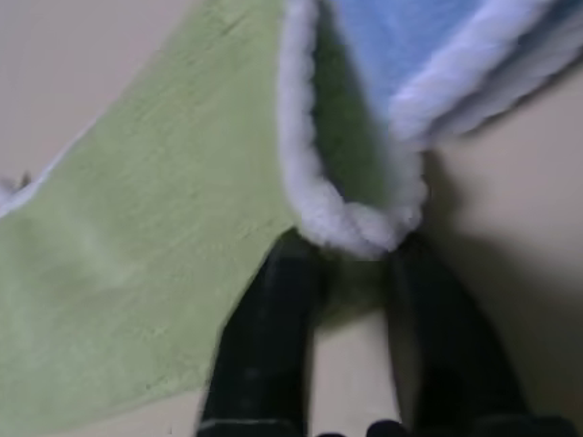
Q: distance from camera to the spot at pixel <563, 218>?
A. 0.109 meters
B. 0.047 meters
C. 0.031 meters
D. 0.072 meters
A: A
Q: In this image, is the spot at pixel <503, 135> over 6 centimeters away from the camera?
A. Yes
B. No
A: A
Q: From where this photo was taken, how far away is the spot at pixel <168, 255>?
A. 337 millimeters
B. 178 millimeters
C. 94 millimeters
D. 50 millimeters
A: B
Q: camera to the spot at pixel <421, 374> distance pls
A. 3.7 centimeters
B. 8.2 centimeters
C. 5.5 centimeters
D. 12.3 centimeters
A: B
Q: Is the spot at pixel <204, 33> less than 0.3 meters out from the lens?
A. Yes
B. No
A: A
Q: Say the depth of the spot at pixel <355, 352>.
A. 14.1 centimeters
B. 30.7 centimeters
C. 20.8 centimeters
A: A
